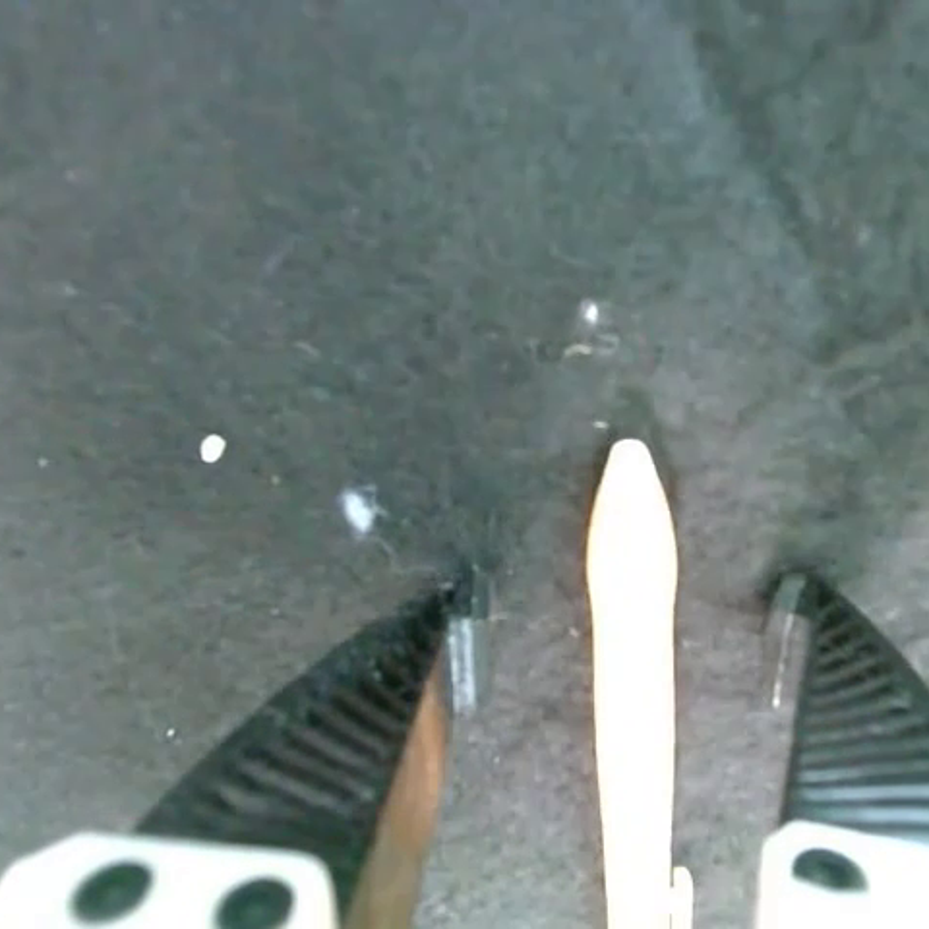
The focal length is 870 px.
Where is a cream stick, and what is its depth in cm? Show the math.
Position in the image: (631, 736)
Endpoints: (592, 684), (673, 683)
Apparent size = √((673 − 592)² + (684 − 683)²) = 81 px
Actual size ≈ 1.3 cm
Depth = focal length × actual size ÷ apparent size = 870 × 1.3 ÷ 81 = 14.0 cm
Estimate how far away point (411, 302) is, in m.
0.115
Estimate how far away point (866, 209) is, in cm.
10.5
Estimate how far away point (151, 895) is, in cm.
7.3
